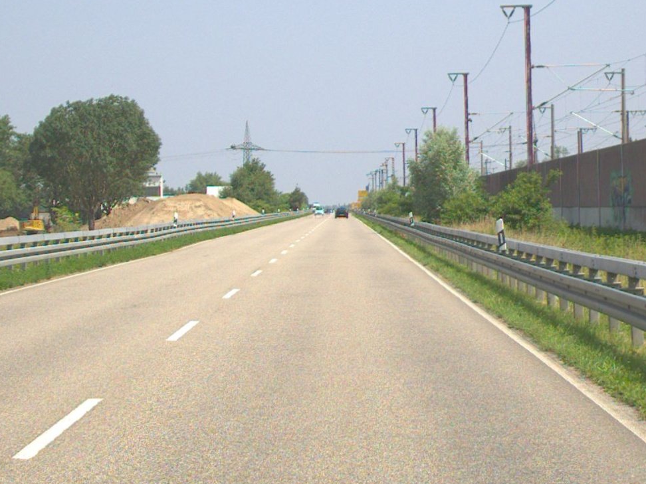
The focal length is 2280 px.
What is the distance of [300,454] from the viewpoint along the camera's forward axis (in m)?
14.0

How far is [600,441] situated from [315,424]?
2063mm

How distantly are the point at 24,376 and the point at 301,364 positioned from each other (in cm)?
304

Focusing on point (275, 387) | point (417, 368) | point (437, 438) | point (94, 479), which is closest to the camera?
point (94, 479)

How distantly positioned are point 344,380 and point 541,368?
7.69 feet

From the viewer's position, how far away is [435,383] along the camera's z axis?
19240 mm

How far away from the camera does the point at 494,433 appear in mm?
15259

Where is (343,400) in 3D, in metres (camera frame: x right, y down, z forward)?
(0.16, 1.22, 17.69)

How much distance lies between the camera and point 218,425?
15.6 metres

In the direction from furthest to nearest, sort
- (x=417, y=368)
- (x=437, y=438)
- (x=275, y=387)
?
(x=417, y=368)
(x=275, y=387)
(x=437, y=438)

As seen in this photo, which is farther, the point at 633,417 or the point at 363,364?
the point at 363,364

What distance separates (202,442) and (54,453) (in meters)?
1.13

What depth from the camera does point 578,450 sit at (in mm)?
14226

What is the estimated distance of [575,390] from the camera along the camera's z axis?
1866cm

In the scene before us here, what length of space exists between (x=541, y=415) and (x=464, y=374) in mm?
3674

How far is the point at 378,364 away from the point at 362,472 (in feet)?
27.9

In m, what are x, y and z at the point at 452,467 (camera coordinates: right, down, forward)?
(0.76, 1.31, 13.31)

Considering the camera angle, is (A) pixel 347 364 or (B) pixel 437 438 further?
(A) pixel 347 364

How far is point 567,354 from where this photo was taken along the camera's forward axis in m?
23.2

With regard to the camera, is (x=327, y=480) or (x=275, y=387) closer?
(x=327, y=480)

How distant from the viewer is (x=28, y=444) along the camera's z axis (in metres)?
14.4

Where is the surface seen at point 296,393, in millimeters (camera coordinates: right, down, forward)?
(-211, 1207, 18310)

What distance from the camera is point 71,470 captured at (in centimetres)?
1296
